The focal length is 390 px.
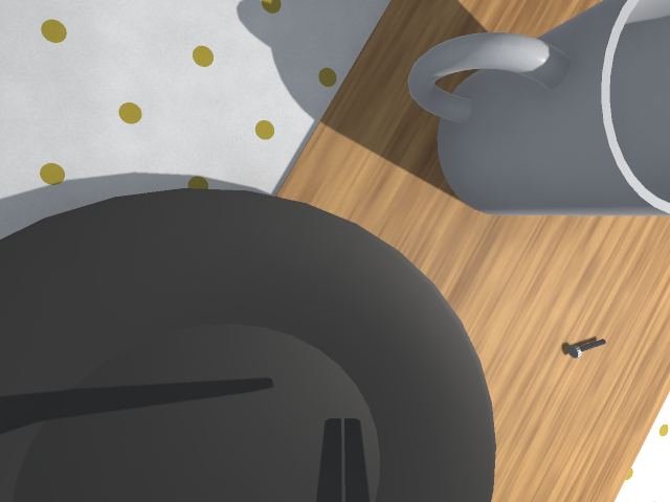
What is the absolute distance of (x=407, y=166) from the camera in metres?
0.189

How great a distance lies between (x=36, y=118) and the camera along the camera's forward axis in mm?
149

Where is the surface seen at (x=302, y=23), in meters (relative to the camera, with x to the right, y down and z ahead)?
(-0.014, -0.100, 0.172)

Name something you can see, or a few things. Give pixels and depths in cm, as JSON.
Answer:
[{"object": "mug", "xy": [560, 118], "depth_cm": 12.3}, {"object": "bolt", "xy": [578, 350], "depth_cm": 22.0}]

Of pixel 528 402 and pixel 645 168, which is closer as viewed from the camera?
pixel 645 168

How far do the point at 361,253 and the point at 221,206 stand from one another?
0.200 feet

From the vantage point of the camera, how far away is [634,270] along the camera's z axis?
0.234 m

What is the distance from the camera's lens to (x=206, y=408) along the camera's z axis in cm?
17.0

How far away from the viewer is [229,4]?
0.537ft

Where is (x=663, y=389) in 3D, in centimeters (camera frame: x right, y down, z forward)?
(20.9, 8.8, 25.0)

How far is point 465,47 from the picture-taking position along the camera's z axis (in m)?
0.119

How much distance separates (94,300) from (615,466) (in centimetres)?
30.5

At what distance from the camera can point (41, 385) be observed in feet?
0.490

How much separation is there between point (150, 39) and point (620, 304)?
0.281m

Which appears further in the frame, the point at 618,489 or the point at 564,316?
the point at 618,489

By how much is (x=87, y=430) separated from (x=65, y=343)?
0.038 m

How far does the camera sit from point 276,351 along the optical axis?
176mm

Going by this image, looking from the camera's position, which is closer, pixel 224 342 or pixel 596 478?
pixel 224 342
